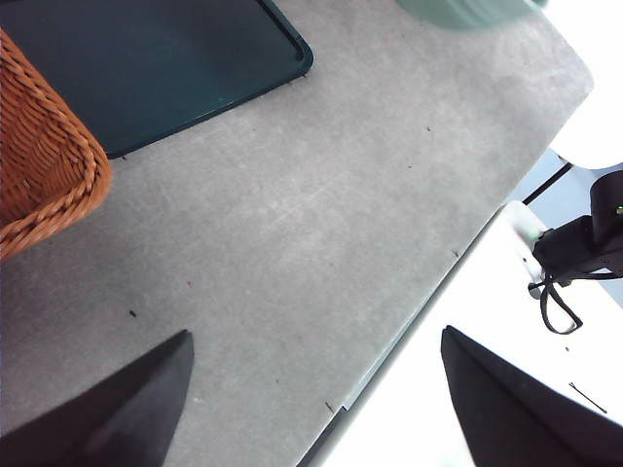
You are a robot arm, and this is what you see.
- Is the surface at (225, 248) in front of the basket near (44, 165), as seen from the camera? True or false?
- false
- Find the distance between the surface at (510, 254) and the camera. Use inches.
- 20.1 in
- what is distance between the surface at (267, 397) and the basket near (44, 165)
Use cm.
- 21.5 cm
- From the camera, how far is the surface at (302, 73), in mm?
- 464 mm
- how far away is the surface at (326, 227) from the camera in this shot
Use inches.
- 15.9 in
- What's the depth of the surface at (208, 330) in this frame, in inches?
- 12.6 in
